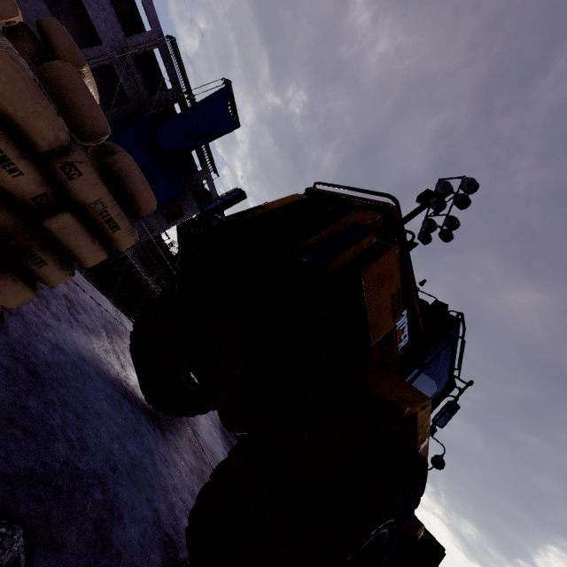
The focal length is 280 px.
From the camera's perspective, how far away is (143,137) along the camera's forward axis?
2477 cm

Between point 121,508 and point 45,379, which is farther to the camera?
point 45,379

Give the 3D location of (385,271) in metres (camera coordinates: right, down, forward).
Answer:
(0.79, -0.09, 2.20)

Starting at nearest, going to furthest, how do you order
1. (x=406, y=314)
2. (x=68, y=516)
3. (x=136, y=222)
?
(x=68, y=516), (x=406, y=314), (x=136, y=222)

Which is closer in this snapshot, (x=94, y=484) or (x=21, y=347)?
(x=94, y=484)

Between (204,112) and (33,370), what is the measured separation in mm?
30001

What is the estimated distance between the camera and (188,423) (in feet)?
16.5

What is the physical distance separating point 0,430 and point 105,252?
1.05 meters

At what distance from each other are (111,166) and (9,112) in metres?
0.46

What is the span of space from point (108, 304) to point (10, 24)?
419 cm

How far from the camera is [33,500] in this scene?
138cm

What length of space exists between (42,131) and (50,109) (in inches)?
3.9

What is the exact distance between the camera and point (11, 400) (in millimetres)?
1661

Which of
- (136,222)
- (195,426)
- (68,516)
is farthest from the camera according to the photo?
(136,222)

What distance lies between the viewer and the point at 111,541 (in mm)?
1664

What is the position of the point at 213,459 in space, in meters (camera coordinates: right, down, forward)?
(-1.24, 3.14, 5.07)

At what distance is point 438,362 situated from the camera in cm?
509

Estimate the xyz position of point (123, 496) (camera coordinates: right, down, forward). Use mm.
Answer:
(-1151, 1534, 2041)

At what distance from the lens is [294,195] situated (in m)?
3.31

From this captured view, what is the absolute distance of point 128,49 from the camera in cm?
2211

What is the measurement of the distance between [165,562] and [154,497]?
1.70ft

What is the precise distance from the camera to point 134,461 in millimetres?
2496

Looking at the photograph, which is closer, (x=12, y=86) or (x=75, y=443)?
(x=12, y=86)
